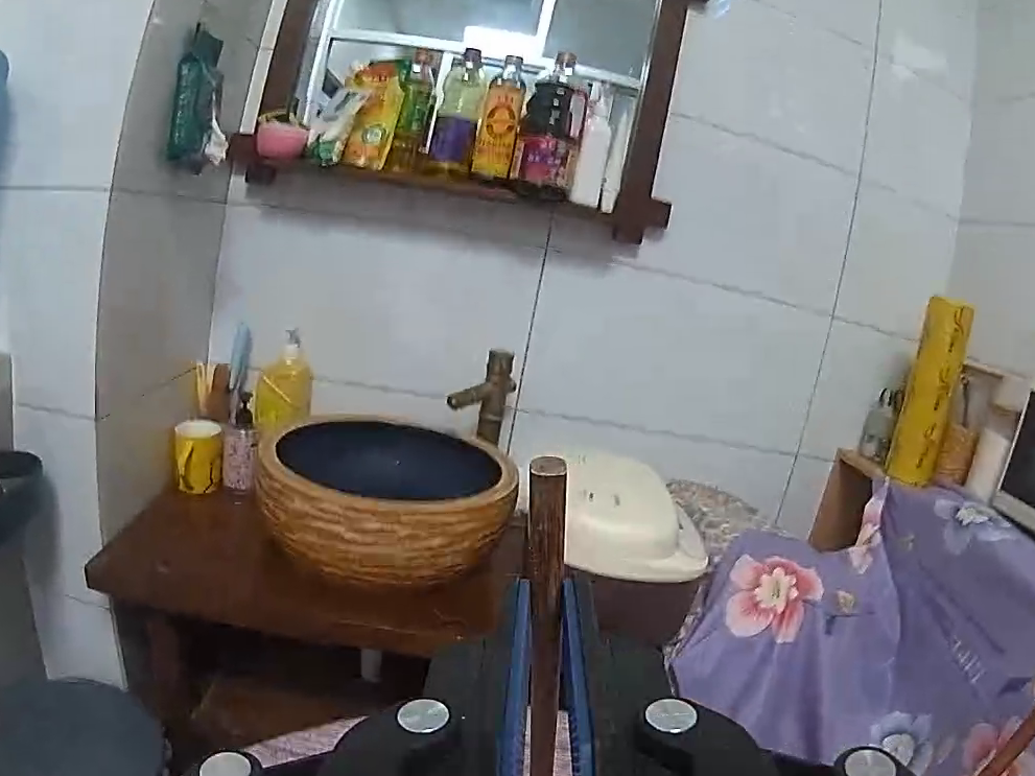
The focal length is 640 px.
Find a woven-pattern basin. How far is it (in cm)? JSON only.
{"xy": [362, 527], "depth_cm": 74.7}
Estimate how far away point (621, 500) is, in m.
0.788
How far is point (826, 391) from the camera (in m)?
1.250
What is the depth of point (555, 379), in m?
1.179
